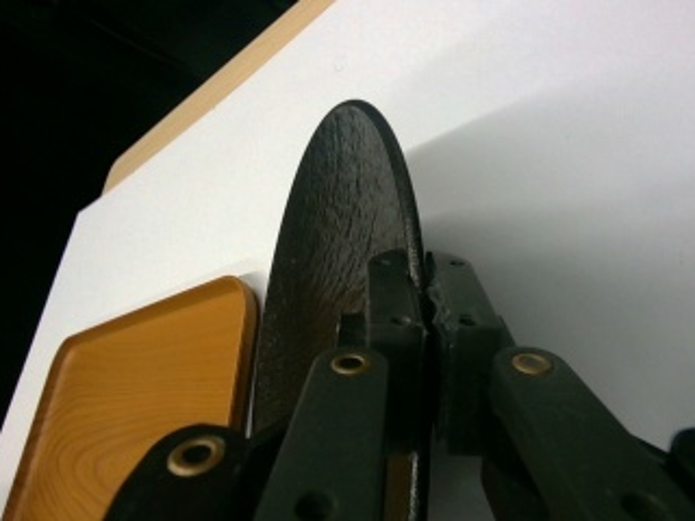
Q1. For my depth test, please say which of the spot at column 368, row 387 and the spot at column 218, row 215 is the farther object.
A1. The spot at column 218, row 215

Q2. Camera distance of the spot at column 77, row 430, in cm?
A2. 44.4 centimeters

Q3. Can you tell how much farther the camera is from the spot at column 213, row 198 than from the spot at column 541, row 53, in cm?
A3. 19.9 centimeters

